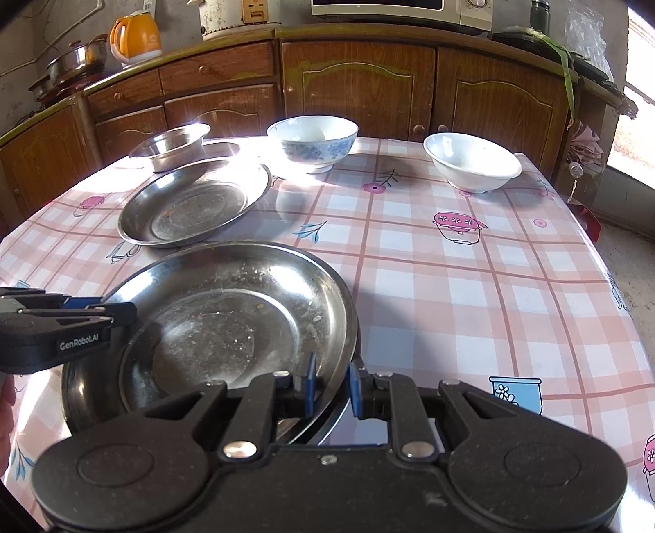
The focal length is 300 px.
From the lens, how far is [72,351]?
4.77 inches

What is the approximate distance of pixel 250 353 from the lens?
0.607 ft

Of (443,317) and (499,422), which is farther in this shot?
(443,317)

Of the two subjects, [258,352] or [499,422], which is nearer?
[499,422]

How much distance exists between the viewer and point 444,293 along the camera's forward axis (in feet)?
0.84

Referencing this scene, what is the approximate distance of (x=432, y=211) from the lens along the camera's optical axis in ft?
1.17

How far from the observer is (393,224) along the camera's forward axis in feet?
1.10

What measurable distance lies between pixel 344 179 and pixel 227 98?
54.7 cm

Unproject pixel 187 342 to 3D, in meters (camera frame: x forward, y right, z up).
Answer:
(0.193, -0.097, -0.037)

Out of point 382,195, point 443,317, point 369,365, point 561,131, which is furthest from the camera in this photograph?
point 561,131

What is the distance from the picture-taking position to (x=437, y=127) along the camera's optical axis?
2.122ft

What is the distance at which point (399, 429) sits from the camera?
6.4cm

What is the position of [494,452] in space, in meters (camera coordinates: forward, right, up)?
(0.051, 0.035, -0.035)

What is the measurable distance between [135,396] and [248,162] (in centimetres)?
34.8

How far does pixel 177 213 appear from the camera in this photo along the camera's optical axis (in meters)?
0.37

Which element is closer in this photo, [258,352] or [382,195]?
[258,352]

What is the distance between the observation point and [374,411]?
0.319 ft

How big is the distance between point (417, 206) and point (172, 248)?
11.88 inches

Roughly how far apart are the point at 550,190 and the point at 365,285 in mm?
387

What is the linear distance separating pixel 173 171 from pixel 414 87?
0.56 m

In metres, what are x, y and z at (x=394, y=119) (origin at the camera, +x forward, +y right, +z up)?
(0.658, 0.164, 0.416)

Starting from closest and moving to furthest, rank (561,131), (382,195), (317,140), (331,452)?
(331,452) → (382,195) → (317,140) → (561,131)

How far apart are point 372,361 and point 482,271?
0.15 metres
